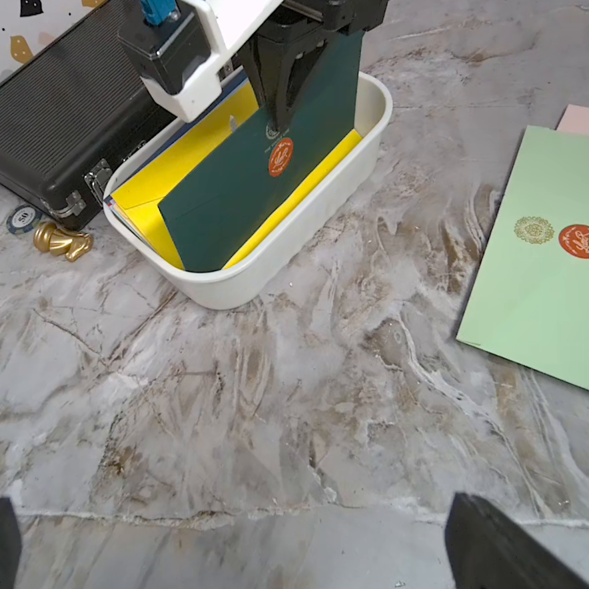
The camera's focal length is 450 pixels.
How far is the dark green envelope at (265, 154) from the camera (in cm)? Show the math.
True size ≈ 19.8 cm
Edge pixels: (177, 249), (360, 54)
Size in the image = √((360 − 177)² + (249 − 54)²) = 267 px
Depth = focal length × true size ÷ size in the image = 450 × 19.8 ÷ 267 = 33.4 cm
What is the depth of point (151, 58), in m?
0.20
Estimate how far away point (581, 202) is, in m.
0.35
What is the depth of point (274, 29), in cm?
24.9
